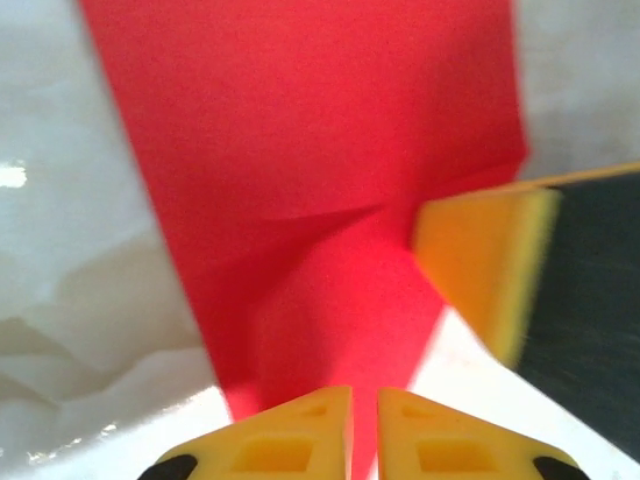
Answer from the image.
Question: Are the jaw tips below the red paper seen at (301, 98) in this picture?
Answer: Yes

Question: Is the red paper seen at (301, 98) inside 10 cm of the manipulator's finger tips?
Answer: Yes

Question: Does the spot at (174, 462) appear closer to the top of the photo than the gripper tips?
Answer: No

